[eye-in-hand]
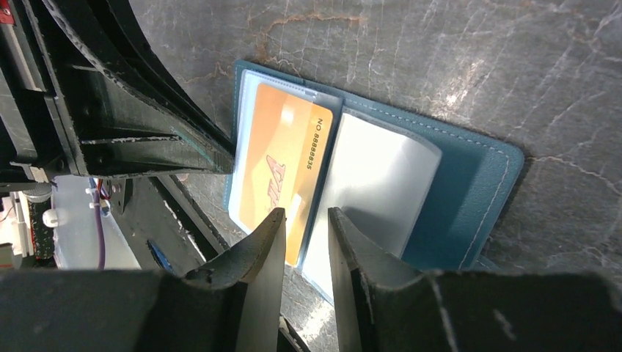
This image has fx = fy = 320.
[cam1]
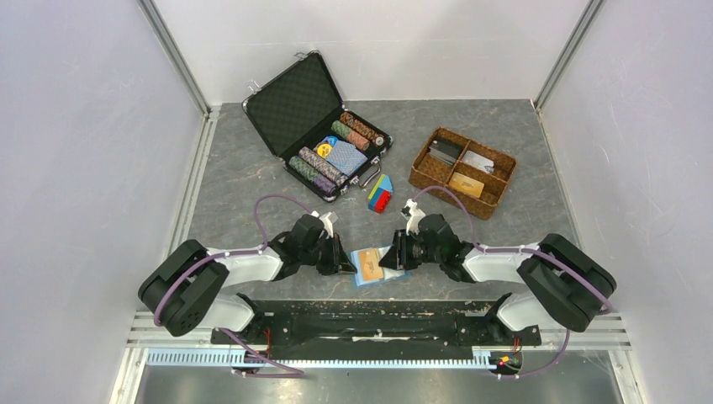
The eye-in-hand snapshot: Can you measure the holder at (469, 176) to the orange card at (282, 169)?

The straight-line distance between the holder at (469, 176) and the orange card at (282, 169) is 88mm.

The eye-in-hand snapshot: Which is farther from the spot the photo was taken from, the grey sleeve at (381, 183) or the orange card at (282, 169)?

Out of the grey sleeve at (381, 183) and the orange card at (282, 169), the one further from the camera is the orange card.

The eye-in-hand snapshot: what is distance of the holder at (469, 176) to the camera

Seen from the camera, the holder at (469, 176) lies at a depth of 116mm.

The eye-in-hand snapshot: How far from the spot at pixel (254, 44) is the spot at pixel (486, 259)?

The spot at pixel (486, 259) and the spot at pixel (254, 44) sit about 161mm from each other.

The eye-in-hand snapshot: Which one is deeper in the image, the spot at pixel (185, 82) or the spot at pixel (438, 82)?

Checking the spot at pixel (438, 82) against the spot at pixel (185, 82), the farther from the camera turns out to be the spot at pixel (185, 82).

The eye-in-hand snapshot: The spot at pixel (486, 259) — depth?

Along the camera's viewing axis, the spot at pixel (486, 259) is 117mm out.

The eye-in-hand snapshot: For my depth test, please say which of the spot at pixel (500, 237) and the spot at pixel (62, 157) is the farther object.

Measured from the camera, the farther of the spot at pixel (500, 237) and the spot at pixel (62, 157) is the spot at pixel (62, 157).

